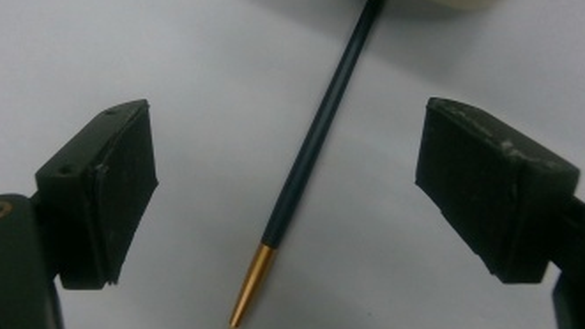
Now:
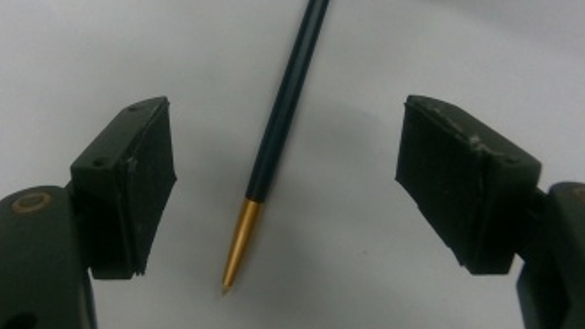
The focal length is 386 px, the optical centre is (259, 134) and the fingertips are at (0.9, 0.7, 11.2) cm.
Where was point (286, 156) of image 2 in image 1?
[306, 199]
